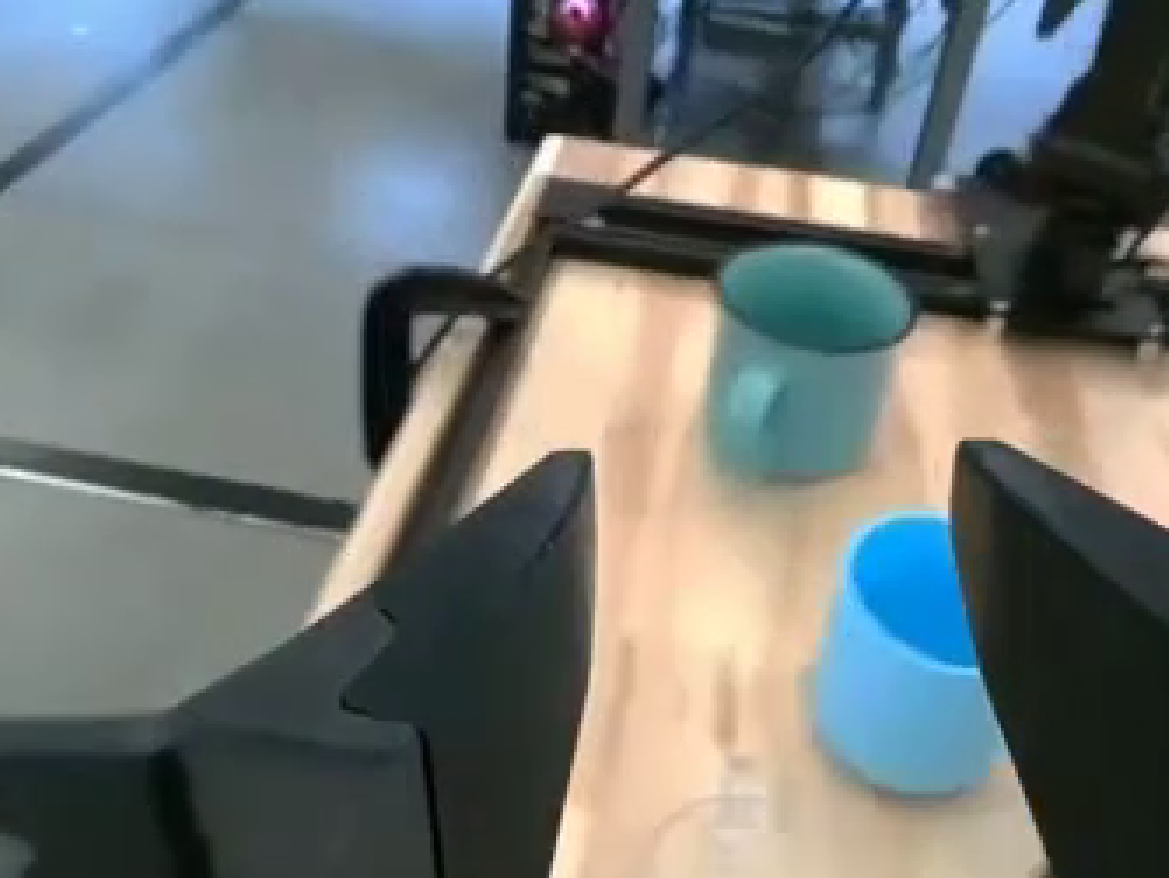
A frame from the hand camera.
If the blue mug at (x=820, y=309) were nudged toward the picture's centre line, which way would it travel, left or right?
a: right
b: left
b: left

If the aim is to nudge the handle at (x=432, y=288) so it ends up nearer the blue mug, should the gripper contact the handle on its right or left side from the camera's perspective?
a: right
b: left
b: left

